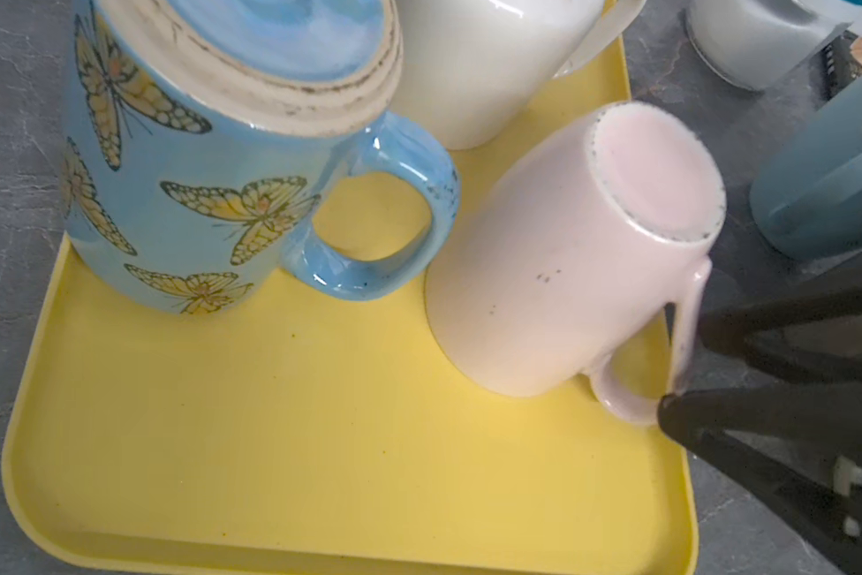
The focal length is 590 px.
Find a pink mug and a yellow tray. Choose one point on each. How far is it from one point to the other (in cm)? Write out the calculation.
Pink mug: at (590, 234), depth ~ 18.9 cm
Yellow tray: at (278, 440), depth ~ 22.6 cm
Difference across the image ~ 12.5 cm
Depth difference = 22.6 - 18.9 = 3.7 cm
Distance = sqrt(difference across the image**2 + depth difference**2) = sqrt(12.5**2 + 3.7**2) = 13.0 cm
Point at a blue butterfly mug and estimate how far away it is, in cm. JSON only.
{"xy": [230, 79], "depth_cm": 12.9}
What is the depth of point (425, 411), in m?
0.25
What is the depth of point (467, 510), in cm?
23.8
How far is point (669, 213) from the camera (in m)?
0.18
